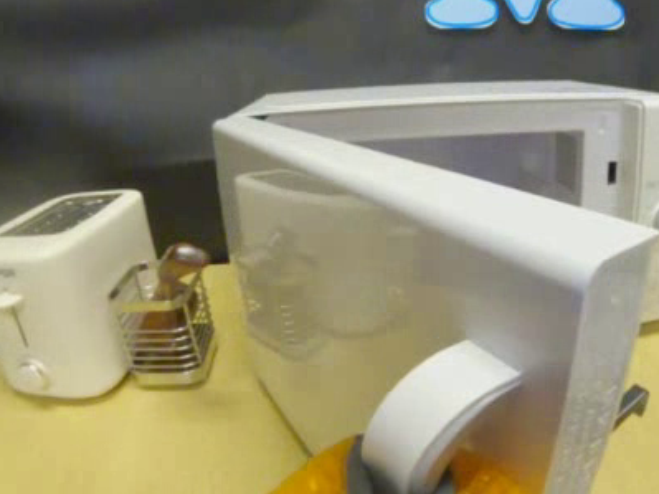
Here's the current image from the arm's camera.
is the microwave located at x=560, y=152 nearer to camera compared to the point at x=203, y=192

Yes

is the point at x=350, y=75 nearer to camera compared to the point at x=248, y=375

No

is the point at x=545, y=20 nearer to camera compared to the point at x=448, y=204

No

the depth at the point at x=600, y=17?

Somewhere near 72.4 centimetres.

